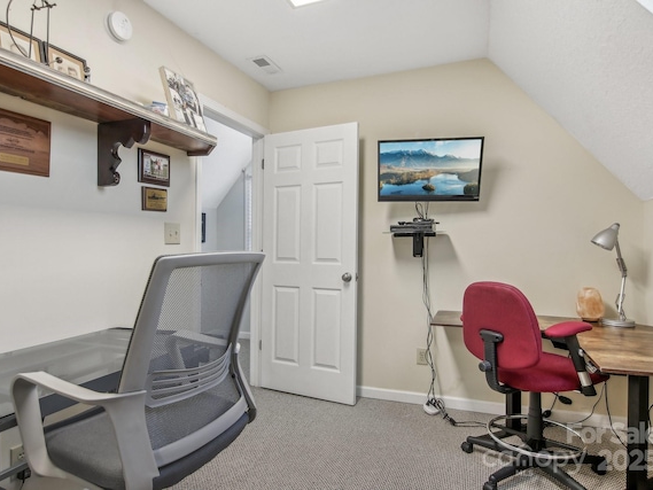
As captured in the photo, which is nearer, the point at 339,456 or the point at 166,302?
the point at 166,302

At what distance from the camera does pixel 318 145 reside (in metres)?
3.03

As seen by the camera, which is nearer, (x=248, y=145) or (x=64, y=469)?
(x=64, y=469)

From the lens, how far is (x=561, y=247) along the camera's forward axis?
2657mm

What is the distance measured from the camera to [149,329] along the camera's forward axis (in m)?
0.99

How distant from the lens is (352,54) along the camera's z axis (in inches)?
108

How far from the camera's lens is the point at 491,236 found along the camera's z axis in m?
2.79

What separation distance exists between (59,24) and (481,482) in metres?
2.89

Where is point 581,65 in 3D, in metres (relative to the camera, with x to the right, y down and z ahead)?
(1.20, -0.85, 1.89)

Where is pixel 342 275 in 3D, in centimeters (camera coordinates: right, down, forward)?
(12, 23, 294)

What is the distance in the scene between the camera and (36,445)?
1061 millimetres

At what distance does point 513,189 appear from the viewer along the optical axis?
2.75 m

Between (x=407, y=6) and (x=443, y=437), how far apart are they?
254cm

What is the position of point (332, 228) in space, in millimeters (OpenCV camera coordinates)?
(42, -123, 2986)

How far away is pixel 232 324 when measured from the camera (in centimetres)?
137

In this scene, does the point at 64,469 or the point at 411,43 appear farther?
the point at 411,43

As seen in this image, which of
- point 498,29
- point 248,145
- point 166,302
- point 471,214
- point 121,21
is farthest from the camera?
point 248,145

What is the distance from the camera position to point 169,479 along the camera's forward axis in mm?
1053

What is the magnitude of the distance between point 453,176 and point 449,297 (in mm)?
876

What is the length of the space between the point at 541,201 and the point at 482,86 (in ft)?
2.98

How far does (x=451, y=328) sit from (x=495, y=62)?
1.89 metres

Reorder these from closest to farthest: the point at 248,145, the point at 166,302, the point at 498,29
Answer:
1. the point at 166,302
2. the point at 498,29
3. the point at 248,145

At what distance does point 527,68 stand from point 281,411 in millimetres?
2746
